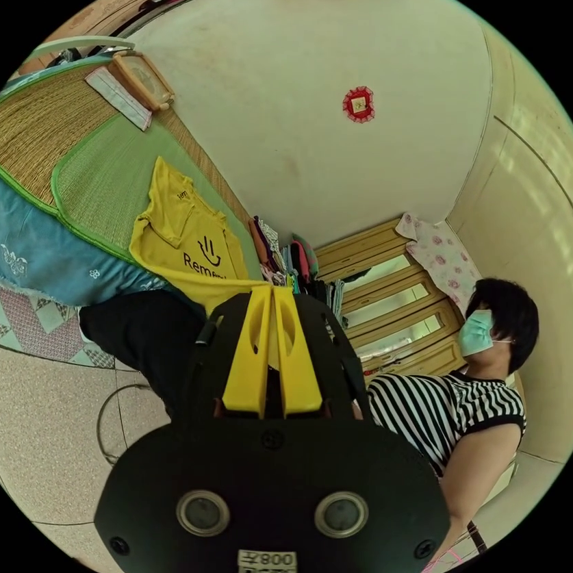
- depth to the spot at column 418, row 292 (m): 2.08
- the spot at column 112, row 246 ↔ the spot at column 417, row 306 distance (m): 2.61
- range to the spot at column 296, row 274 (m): 1.56
